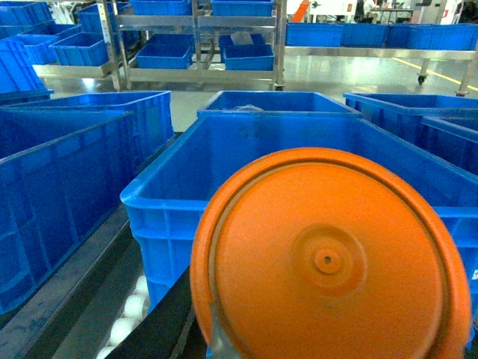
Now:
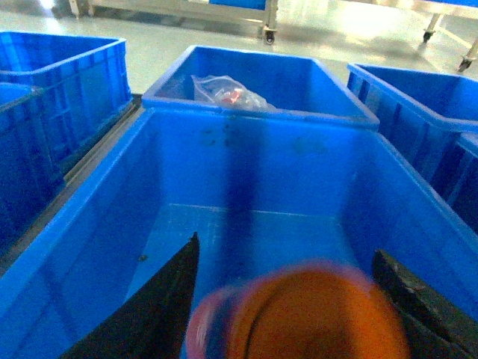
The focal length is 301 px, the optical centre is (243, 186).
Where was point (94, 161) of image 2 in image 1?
hidden
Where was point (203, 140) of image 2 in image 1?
[240, 134]
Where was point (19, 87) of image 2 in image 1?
[116, 111]
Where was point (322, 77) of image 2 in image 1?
[322, 101]
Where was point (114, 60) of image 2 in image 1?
[164, 105]
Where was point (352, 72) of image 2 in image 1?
[348, 98]
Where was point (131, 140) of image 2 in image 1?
[198, 125]
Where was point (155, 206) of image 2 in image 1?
[208, 182]
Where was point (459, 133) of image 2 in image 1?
[422, 116]
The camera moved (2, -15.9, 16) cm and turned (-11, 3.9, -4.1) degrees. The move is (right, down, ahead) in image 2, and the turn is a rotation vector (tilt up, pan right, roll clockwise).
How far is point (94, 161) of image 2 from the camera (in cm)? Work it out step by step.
Same point in image 1: hidden, so can't triangulate
Depth by eye ≈ 57.0 cm
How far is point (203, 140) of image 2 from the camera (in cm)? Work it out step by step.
Same point in image 1: (240, 134)
Lens distortion: small
Without the rotation = (240, 134) rotated by (11, -3.9, 4.1) degrees = (225, 71)
Parallax in y = 71 - 140 = -69 px
Pixels from centre = 71 - 186 = -115 px
Depth = (focal length × move down - pixels from centre × move ahead) / parallax = (301 × (-15.9) - (-115) × 16) / (-69) = (-4785.9 - (-1840)) / (-69) = -2945.9 / (-69) = 42.7 cm
